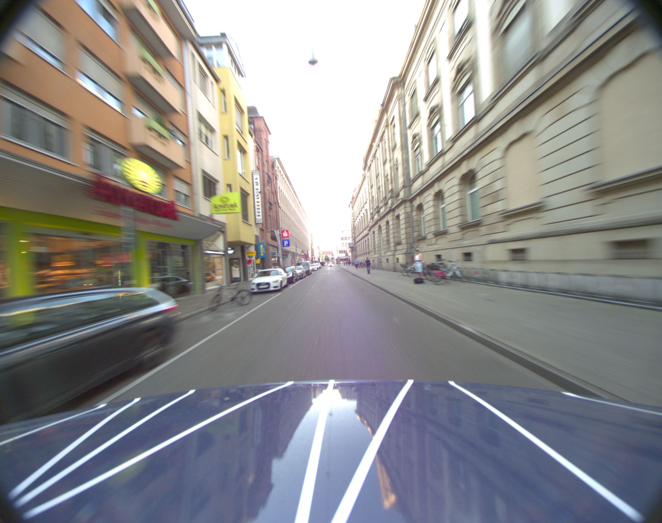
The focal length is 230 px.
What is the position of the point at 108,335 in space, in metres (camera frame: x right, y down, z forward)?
(-3.11, 0.99, 3.23)

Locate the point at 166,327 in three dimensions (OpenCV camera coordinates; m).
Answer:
(-3.07, 1.17, 4.30)

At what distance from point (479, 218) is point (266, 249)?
22372mm

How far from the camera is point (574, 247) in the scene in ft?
22.7

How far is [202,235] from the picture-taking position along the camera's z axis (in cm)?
1278

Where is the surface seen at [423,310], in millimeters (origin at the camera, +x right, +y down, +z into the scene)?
(2749, 1396, 7002)

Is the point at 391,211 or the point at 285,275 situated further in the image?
the point at 391,211

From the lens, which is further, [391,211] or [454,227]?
[391,211]

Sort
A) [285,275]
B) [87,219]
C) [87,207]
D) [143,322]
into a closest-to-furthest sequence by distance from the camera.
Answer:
1. [143,322]
2. [87,207]
3. [87,219]
4. [285,275]

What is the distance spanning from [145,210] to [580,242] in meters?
13.5

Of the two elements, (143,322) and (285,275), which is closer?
(143,322)

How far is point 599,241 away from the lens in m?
6.25

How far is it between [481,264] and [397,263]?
12299 millimetres

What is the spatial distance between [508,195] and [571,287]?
14.7ft

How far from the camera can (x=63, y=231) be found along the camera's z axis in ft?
22.7

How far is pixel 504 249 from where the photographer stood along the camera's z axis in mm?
9675

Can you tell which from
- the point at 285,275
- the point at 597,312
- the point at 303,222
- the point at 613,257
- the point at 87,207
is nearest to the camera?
the point at 597,312

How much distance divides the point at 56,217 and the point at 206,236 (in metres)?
6.68

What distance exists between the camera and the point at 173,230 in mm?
10604

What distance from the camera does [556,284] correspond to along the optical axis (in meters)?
7.49

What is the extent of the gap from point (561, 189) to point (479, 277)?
4.57 meters

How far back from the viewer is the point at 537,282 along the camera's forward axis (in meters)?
8.19

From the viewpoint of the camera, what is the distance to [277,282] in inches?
536
